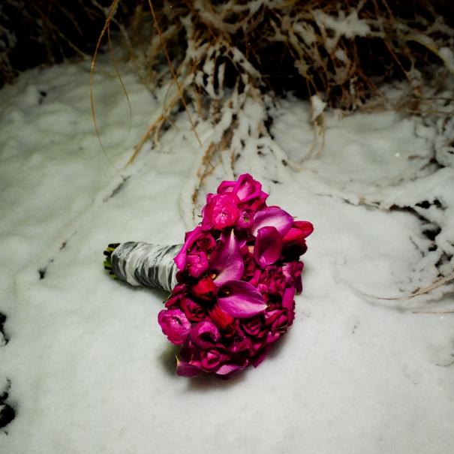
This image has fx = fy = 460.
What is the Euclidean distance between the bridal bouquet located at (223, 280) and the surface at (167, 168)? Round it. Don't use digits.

Thirty-five centimetres

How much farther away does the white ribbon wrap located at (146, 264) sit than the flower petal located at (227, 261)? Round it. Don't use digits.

Nine centimetres

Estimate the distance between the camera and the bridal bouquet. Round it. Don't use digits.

Fifty centimetres

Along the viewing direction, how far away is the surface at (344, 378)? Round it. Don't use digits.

Fifty-five centimetres

